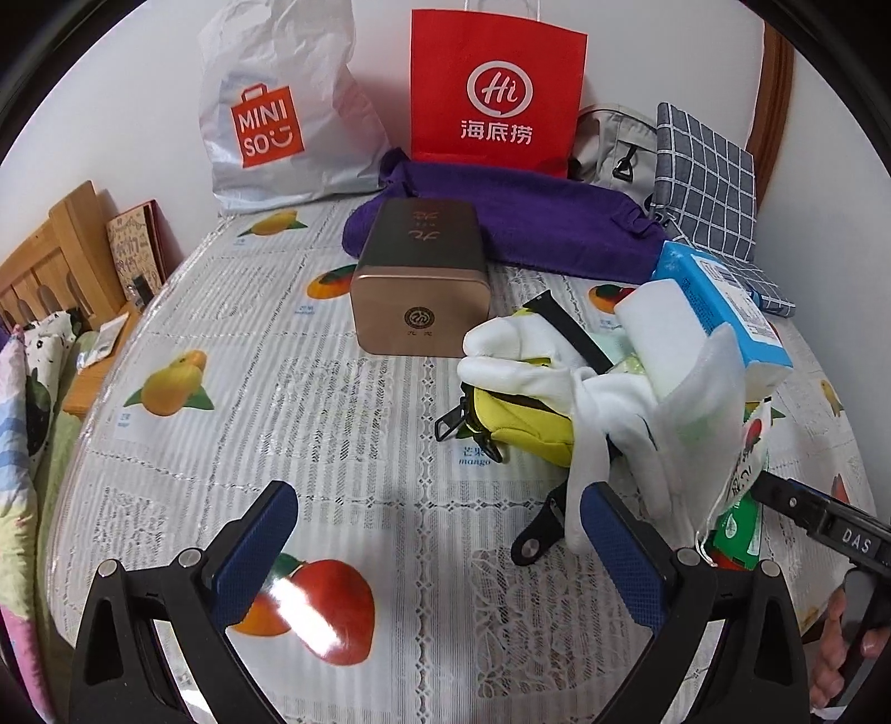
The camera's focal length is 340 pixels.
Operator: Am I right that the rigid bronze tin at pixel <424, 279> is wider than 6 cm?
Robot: Yes
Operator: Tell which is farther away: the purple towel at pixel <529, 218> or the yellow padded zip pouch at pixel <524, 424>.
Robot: purple towel
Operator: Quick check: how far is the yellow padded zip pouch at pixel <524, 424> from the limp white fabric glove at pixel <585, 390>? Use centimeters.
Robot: 4.7
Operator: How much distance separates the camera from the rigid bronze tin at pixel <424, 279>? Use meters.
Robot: 0.179
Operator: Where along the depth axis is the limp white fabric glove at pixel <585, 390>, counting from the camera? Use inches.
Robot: 7.2
